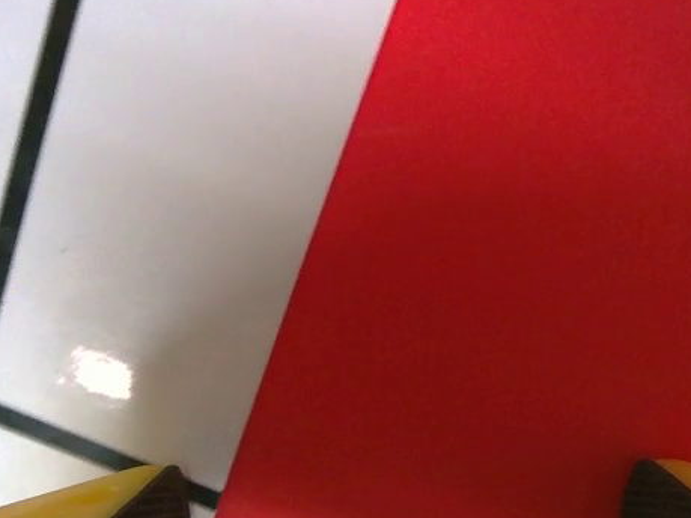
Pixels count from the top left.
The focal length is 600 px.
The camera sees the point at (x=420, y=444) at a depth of 3.6 inches.
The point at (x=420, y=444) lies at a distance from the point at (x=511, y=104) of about 2.1 inches.
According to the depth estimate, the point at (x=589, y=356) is 3.4 inches from the camera.
